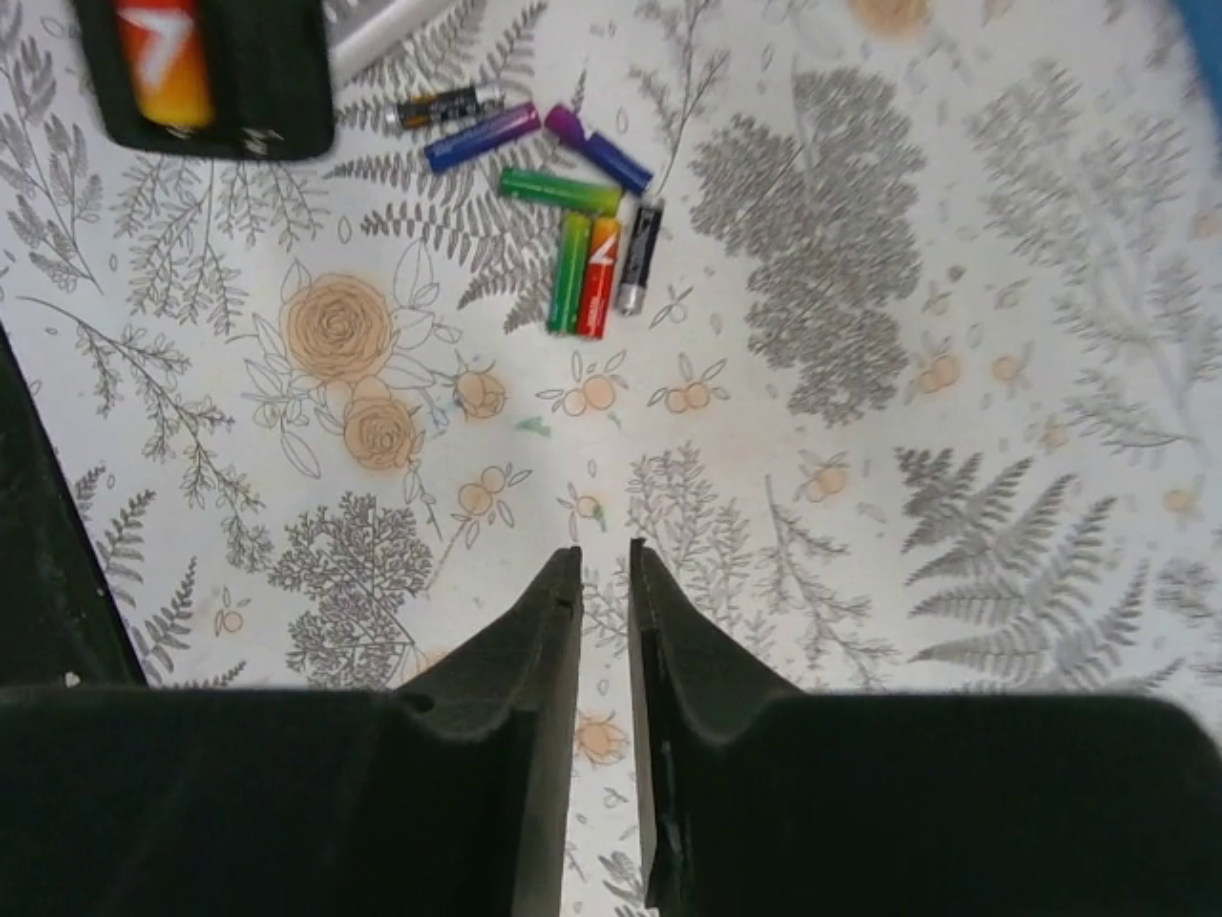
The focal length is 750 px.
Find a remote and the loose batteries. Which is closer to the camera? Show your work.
Remote: at (277, 77), depth ≈ 11.9 cm
Loose batteries: at (573, 239), depth ≈ 26.7 cm
Depths: 11.9 < 26.7
Closer: remote
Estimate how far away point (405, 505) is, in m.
0.279
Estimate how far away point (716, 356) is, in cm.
28.1
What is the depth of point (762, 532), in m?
0.286
